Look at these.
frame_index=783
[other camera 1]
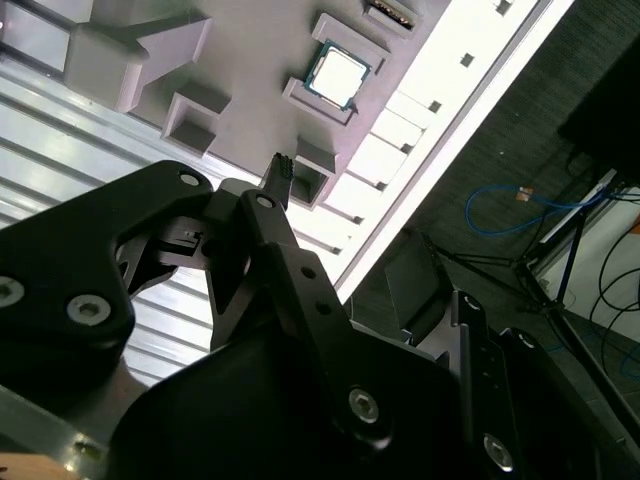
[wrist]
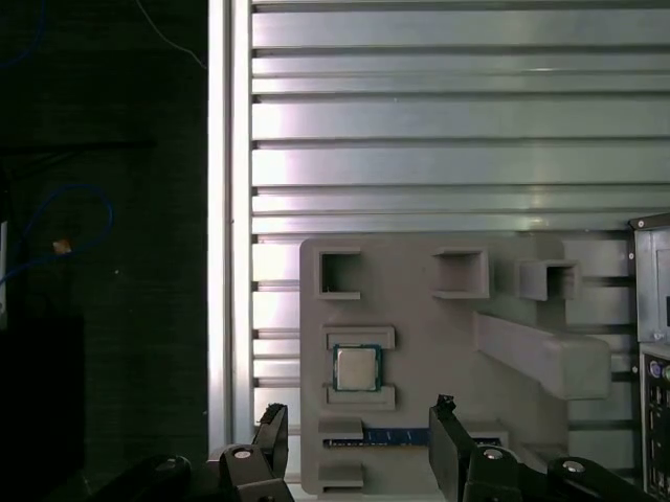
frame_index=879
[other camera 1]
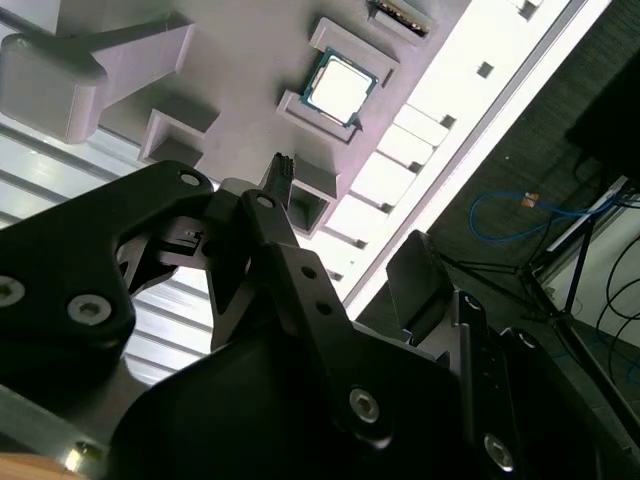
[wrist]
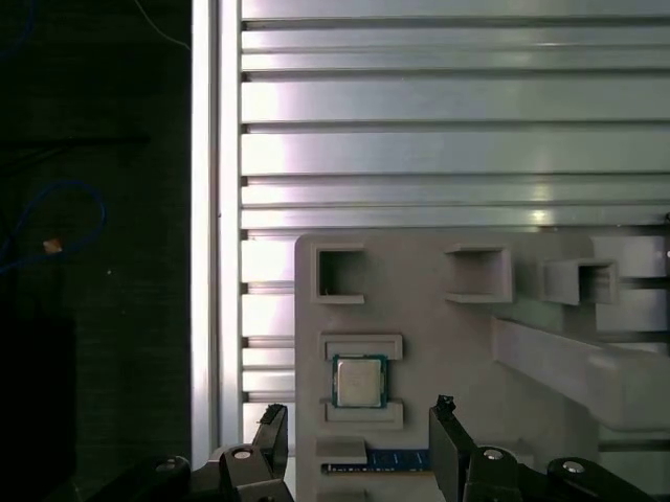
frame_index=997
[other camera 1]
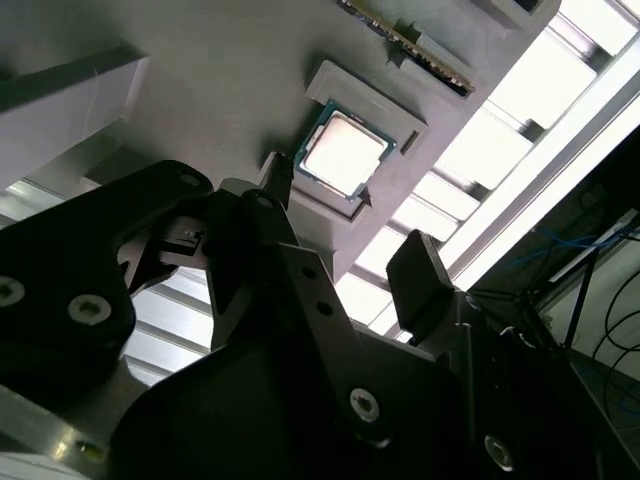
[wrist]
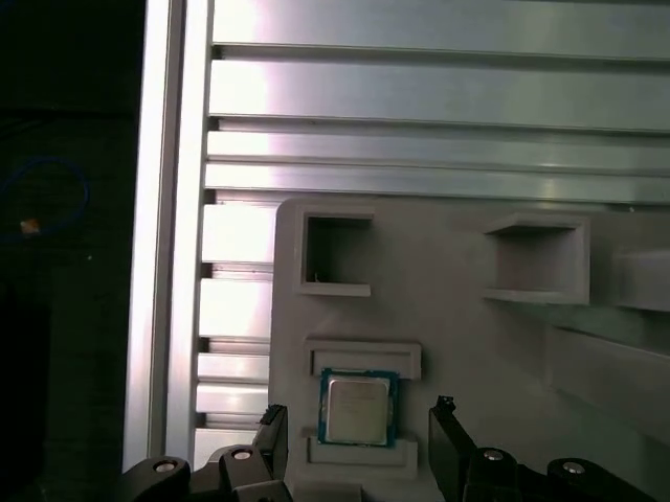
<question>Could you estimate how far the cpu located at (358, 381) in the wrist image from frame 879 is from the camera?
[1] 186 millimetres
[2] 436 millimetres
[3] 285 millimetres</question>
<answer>[3] 285 millimetres</answer>
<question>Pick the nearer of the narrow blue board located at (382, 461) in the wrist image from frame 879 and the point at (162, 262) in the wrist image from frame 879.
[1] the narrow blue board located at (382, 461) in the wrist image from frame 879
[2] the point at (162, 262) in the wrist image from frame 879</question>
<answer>[1] the narrow blue board located at (382, 461) in the wrist image from frame 879</answer>
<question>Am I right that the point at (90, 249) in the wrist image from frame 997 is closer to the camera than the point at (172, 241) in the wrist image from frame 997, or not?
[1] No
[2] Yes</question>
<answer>[1] No</answer>
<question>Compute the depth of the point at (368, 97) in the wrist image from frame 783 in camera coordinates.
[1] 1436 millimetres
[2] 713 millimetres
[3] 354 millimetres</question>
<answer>[3] 354 millimetres</answer>
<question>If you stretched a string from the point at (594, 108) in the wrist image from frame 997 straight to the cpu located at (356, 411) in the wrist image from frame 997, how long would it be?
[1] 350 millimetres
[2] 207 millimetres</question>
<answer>[2] 207 millimetres</answer>
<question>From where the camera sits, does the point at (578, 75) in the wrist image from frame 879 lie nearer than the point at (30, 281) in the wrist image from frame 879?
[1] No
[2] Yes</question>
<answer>[2] Yes</answer>
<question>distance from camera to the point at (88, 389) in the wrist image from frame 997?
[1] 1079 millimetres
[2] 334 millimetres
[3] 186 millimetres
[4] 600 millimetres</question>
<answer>[1] 1079 millimetres</answer>
